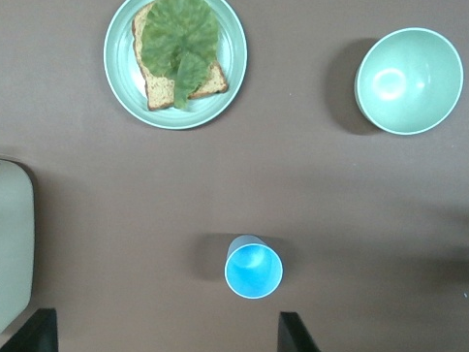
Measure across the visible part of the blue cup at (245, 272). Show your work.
Physical span ≈ 8.1 cm
Edge pixels: (230, 288), (270, 248)
Apparent span = √((270 − 230)² + (288 − 248)²) = 57 px
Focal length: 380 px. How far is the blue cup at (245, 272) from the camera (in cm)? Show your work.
Distance = focal length × physical span ÷ apparent span = 380 × 8.1 ÷ 57 = 54.0 cm
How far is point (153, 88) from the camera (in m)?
0.529
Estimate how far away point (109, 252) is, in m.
0.593
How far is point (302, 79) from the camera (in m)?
0.541
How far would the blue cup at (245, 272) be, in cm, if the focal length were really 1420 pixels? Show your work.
Distance = focal length × physical span ÷ apparent span = 1420 × 8.1 ÷ 57 = 201.8 cm
